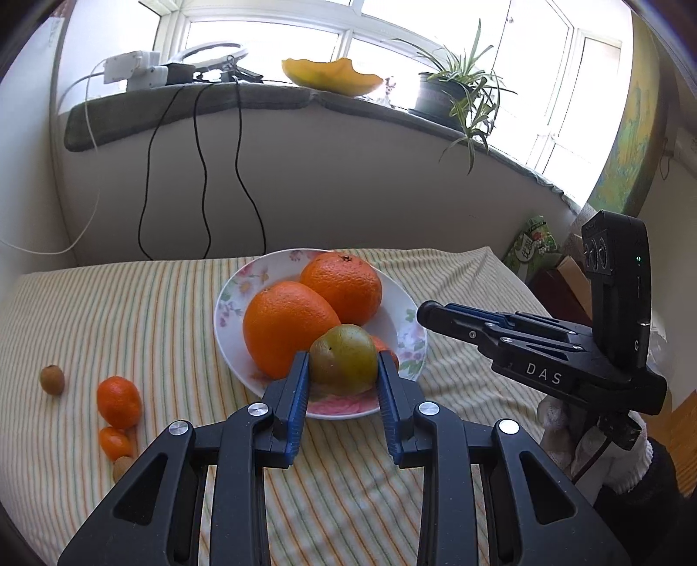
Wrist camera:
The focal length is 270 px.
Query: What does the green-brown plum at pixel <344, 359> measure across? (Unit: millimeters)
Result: ~28 mm
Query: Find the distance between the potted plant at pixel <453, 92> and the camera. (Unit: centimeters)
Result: ~37.3 cm
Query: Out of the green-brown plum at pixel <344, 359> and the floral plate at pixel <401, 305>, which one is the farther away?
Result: The floral plate
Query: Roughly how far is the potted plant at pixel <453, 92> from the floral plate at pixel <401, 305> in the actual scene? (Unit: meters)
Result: ~0.438 m
